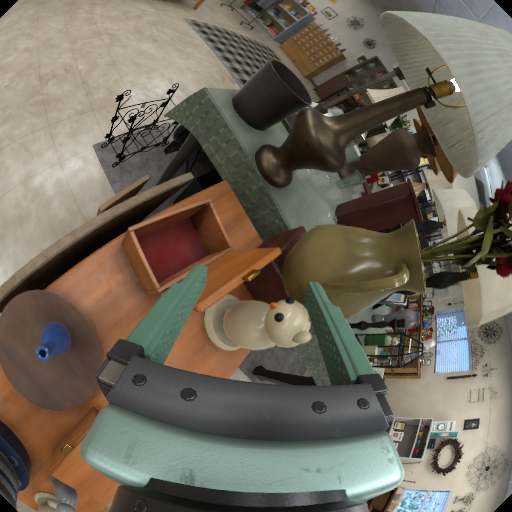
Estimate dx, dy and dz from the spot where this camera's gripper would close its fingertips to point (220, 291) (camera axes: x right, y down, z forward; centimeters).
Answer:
(-4.2, 2.0, 7.5)

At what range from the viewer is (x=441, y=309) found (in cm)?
369.0

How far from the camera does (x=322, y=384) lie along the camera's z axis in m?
0.74

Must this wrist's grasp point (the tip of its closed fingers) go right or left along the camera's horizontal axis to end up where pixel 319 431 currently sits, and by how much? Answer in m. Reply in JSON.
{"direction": "right", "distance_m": 0.016}

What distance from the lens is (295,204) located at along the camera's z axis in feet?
2.09

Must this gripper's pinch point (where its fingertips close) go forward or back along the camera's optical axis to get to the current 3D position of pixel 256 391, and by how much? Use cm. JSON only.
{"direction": "back", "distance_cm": 11.5}

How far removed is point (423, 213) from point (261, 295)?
6.03 m

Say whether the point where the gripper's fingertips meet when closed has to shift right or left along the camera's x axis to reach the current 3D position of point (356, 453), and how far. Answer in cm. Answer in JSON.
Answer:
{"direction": "right", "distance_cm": 2.4}

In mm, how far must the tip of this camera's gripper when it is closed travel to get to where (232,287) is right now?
95

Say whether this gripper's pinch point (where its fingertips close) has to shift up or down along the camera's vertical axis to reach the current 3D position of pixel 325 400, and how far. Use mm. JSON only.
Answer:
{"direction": "down", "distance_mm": 21}

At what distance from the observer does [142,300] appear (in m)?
0.35

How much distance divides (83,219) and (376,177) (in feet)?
6.59

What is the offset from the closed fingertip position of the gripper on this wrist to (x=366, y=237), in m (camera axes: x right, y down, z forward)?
(0.189, -0.054, 0.159)

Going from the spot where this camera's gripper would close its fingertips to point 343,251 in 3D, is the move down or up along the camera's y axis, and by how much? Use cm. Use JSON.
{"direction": "up", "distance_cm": 2.9}

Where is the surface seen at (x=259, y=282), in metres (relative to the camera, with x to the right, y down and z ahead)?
(0.008, 0.061, 0.484)

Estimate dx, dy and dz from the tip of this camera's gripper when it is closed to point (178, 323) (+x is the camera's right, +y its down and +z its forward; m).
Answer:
(-0.042, 0.014, -0.063)

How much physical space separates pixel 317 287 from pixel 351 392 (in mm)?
104

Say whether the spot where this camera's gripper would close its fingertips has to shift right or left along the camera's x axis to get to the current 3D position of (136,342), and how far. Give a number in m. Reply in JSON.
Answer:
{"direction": "left", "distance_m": 0.050}

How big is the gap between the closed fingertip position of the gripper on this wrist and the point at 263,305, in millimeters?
224

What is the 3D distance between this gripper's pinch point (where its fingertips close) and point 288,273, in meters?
0.24
